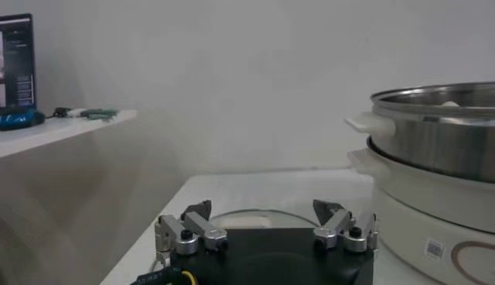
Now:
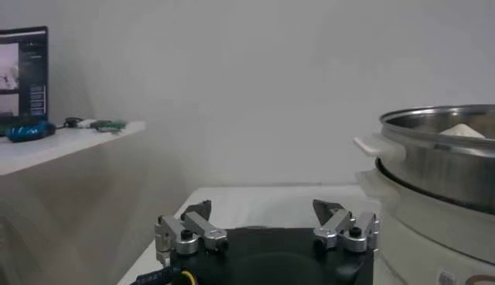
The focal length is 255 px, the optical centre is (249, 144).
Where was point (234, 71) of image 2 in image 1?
[226, 57]
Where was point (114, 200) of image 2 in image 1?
[109, 191]
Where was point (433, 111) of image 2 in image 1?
[421, 90]
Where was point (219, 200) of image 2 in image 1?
[213, 187]
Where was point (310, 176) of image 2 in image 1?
[304, 161]
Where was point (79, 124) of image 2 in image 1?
[69, 113]
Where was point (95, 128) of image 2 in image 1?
[85, 117]
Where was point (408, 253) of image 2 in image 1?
[399, 226]
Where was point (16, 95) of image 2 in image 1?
[3, 86]
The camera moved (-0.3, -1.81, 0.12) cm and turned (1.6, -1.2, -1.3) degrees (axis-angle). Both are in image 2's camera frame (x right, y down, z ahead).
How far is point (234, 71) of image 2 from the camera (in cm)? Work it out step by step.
Same point in image 1: (226, 57)
Lens distortion: small
Corrected for the turn = (226, 57) rotated by (-1.6, 1.2, 1.3) degrees = (233, 65)
Parallax in y = 65 - 71 = -6 px, too small to triangulate
Depth ≈ 66.2 cm
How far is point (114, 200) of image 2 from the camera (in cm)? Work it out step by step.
Same point in image 1: (109, 191)
Lens distortion: small
Corrected for the turn = (109, 191) rotated by (-1.6, 1.2, 1.3) degrees = (114, 195)
Parallax in y = 195 - 200 = -5 px, too small to triangulate
Depth ≈ 81.2 cm
